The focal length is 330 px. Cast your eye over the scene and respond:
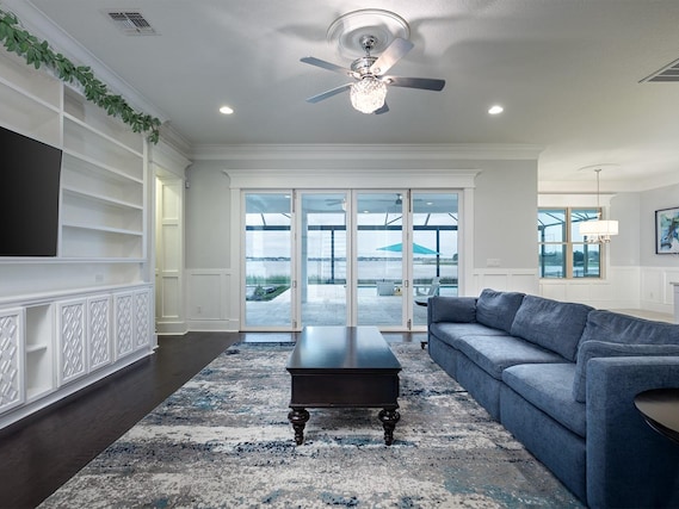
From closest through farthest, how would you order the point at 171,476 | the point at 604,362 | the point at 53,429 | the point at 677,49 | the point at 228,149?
1. the point at 604,362
2. the point at 171,476
3. the point at 53,429
4. the point at 677,49
5. the point at 228,149

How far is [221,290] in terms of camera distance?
531 cm

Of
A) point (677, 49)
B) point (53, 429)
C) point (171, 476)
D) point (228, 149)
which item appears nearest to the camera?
point (171, 476)

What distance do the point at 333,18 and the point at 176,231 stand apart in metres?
3.96

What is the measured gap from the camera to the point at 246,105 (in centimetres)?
387

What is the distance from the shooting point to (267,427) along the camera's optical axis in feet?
7.48

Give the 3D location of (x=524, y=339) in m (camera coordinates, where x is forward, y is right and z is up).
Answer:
(2.93, 1.60, -0.74)

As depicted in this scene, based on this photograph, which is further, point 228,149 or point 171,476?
point 228,149

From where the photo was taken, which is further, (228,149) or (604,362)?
(228,149)

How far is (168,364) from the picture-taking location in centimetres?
369

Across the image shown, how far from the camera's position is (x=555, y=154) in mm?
5703

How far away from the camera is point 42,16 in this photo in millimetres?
2465

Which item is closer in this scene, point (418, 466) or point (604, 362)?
point (604, 362)

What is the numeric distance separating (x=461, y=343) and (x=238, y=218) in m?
3.81

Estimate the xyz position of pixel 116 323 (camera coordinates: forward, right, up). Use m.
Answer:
(3.39, -2.29, -0.71)

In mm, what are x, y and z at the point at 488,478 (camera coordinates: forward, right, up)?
(1779, 787, -1186)

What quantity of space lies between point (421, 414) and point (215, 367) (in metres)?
2.19

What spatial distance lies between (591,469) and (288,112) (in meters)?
4.11

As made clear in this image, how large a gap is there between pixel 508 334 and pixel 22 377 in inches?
156

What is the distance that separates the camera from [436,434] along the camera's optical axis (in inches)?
86.5

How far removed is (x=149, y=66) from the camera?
309 cm

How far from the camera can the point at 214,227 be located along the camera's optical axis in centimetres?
532

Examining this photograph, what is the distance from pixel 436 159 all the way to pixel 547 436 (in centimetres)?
438
